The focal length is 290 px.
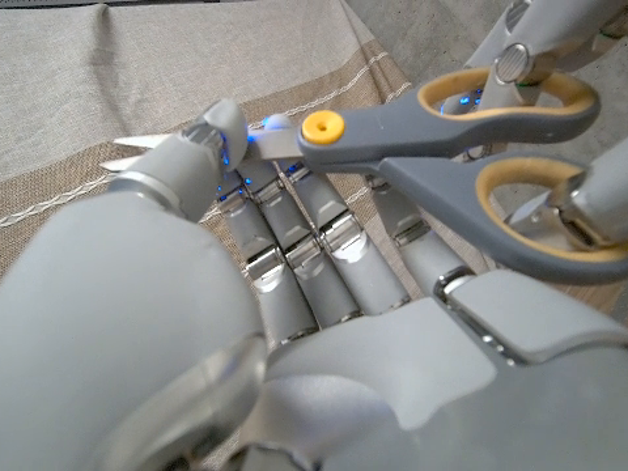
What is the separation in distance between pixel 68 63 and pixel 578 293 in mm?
840

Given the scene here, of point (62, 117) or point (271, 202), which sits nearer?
point (271, 202)

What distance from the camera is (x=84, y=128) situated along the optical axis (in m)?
0.433

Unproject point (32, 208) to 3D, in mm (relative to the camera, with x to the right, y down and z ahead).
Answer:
(-370, -32, 377)

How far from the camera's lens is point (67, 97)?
44.2 cm

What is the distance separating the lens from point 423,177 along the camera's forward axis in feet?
0.297

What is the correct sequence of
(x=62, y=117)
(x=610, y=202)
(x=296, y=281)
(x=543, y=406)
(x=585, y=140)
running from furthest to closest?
1. (x=585, y=140)
2. (x=62, y=117)
3. (x=296, y=281)
4. (x=610, y=202)
5. (x=543, y=406)

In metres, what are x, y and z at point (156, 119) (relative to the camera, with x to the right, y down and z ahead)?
(-0.270, -0.181, 0.498)

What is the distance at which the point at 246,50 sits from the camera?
633 mm

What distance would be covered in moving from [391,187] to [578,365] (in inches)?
2.86

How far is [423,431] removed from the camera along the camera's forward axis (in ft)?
0.162

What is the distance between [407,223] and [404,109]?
0.036 m

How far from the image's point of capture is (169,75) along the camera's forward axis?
54.0 centimetres

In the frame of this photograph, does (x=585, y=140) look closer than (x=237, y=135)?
No

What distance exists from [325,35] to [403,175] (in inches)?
31.17

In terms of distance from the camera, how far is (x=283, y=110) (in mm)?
612

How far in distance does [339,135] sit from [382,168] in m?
0.018

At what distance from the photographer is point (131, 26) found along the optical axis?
547mm

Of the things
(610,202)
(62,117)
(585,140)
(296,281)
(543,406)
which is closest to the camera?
(543,406)

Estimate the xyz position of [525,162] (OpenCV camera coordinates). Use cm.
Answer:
(6.6, -2.1, 9.2)

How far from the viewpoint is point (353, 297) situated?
10.7cm

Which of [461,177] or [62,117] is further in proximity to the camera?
[62,117]
